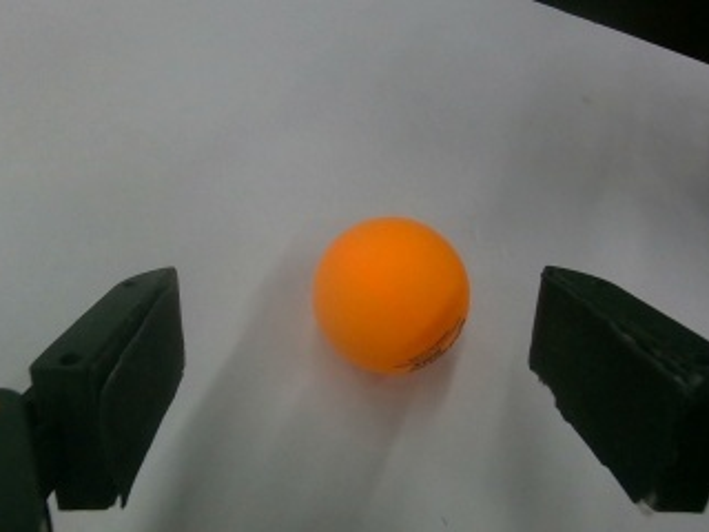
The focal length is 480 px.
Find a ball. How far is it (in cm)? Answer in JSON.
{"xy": [393, 293], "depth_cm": 11.0}
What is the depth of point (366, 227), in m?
0.120
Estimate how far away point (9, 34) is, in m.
0.207
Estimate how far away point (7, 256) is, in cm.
14.4
